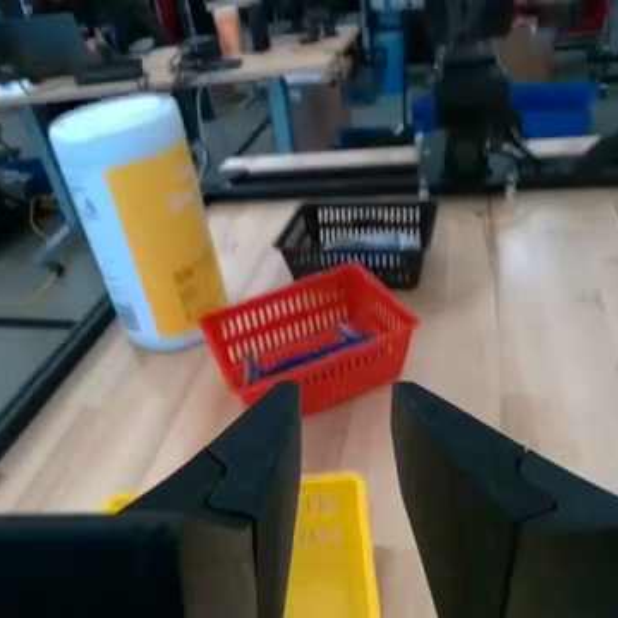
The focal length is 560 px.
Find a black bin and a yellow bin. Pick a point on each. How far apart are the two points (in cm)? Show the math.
Black bin: at (333, 224), depth ≈ 64.8 cm
Yellow bin: at (333, 581), depth ≈ 32.1 cm
Offset in the image plane ≈ 26.0 cm
Depth offset = 64.8 - 32.1 = 32.7 cm
Distance = √(offset in the image plane² + depth offset²) = √(26.0² + 32.7²) = 41.8 cm
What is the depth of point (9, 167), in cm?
344.3
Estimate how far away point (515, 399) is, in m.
0.419
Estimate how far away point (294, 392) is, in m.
0.103
